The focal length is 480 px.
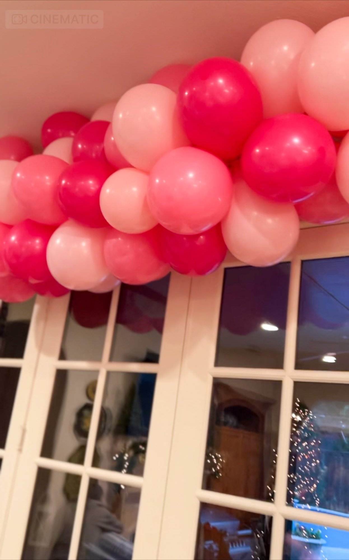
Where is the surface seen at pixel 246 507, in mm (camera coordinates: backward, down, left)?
(-1393, 661, -211)

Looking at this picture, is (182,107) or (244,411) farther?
(244,411)

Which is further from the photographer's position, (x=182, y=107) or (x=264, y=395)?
(x=264, y=395)

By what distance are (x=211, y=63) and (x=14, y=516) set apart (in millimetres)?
1698

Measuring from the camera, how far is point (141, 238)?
138 cm

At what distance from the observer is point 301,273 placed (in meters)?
1.53

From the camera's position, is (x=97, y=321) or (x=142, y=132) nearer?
(x=142, y=132)

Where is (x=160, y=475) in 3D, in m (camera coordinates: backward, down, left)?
(-1.55, 0.63, 0.05)

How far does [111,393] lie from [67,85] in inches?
46.4

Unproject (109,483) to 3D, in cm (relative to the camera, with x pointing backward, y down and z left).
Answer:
(-169, 72, 23)

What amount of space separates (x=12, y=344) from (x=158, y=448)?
3.14 feet

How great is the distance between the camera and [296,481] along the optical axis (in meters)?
1.36

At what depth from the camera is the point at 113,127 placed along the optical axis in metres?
1.32

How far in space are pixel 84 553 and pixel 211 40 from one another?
1786 mm

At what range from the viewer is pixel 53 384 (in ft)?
6.39

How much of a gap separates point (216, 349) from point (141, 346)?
0.33 meters

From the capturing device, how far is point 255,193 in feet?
4.08

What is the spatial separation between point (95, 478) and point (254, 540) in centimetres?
62

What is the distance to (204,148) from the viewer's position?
125 cm

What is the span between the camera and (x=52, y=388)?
194cm

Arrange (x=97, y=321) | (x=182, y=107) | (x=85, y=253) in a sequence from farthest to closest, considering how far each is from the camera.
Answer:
1. (x=97, y=321)
2. (x=85, y=253)
3. (x=182, y=107)

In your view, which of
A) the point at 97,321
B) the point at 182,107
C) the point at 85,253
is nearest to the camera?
the point at 182,107

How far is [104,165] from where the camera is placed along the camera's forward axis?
4.79 feet
